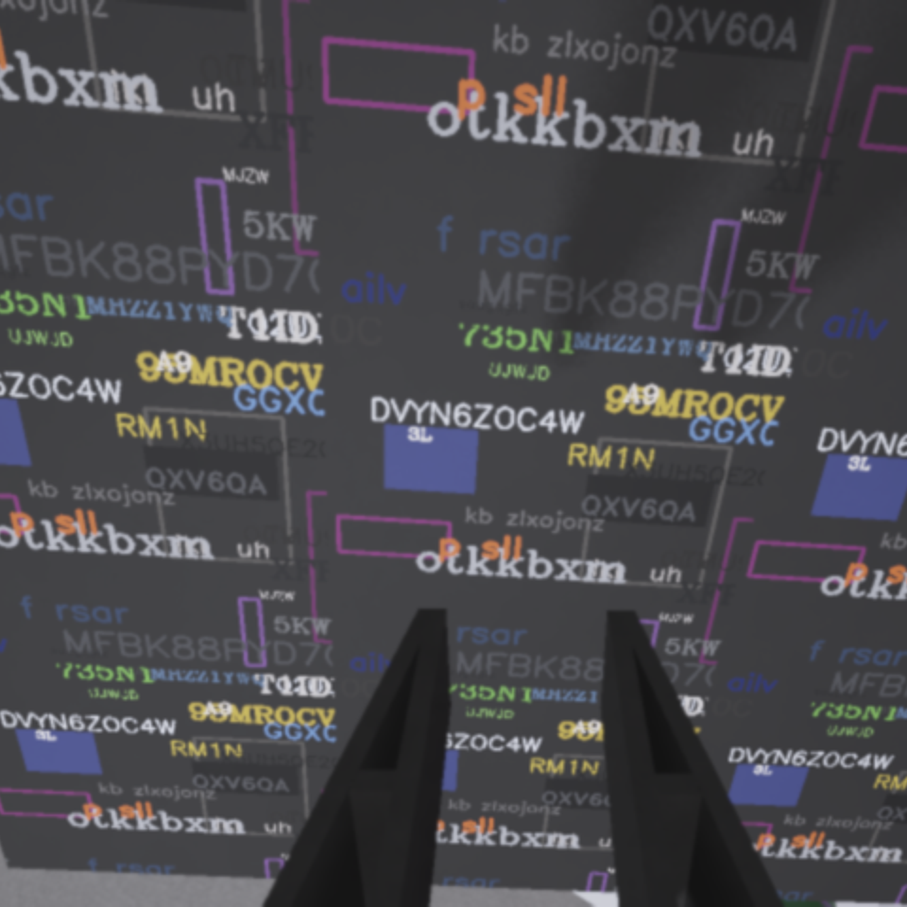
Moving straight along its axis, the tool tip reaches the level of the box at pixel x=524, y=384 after 5 centimeters.
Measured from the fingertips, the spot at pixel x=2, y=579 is 12 centimeters away.
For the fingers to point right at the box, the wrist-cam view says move up.
